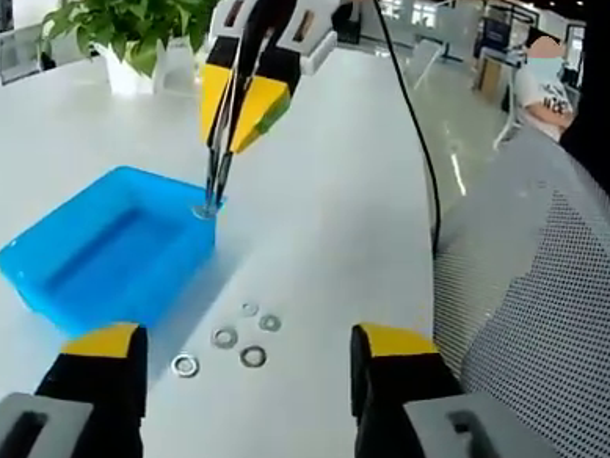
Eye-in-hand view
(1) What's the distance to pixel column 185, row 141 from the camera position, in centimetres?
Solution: 46.4
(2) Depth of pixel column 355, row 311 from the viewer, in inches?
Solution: 10.6
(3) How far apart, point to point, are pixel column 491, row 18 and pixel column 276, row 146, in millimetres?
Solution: 5909
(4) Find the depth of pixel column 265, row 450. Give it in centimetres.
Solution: 17.0
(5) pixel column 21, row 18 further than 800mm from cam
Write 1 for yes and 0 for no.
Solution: 1
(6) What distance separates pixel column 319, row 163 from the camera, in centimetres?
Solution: 46.5
